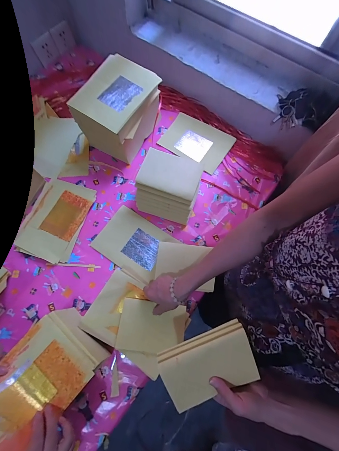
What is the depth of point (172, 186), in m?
0.513
